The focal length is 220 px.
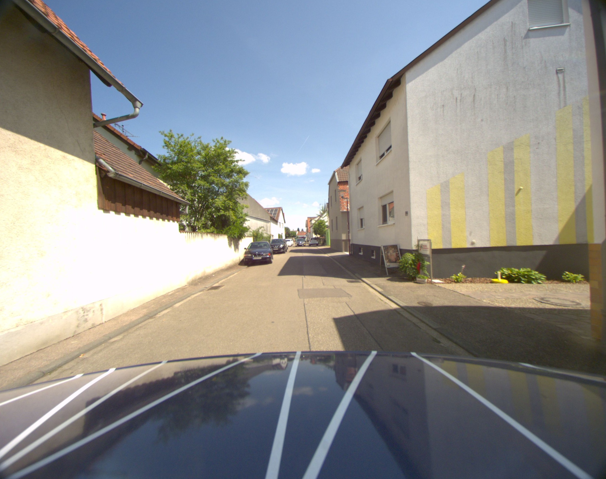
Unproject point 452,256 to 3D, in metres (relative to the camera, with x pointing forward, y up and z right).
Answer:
(7.51, -0.57, 4.97)

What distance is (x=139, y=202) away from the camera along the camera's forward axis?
5587mm

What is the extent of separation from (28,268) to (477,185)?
35.4 feet

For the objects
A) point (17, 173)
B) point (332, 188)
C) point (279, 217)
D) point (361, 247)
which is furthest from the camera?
point (279, 217)

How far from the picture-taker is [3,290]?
2914 millimetres

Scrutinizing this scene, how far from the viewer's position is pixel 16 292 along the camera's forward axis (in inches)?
120

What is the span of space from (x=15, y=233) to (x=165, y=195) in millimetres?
4181

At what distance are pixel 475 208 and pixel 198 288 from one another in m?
9.94

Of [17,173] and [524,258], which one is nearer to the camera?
[17,173]

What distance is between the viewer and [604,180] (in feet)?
9.41

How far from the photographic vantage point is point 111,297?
15.2ft

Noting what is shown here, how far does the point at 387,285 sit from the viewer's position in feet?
24.6

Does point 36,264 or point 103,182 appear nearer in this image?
point 36,264

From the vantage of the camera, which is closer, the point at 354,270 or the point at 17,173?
the point at 17,173

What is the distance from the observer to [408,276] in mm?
7110

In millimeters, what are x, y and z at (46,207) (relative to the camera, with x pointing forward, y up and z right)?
(3460, 501, -4064)

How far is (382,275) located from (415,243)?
6.99 ft

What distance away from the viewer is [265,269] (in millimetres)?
12444

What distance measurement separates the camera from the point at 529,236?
23.7 ft

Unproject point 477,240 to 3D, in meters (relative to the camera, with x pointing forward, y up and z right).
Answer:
(7.40, -0.04, 5.71)

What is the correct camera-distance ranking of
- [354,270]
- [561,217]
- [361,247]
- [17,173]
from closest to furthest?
[17,173], [561,217], [354,270], [361,247]

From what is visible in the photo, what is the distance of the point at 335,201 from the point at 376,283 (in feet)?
56.4

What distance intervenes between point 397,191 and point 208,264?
8476mm
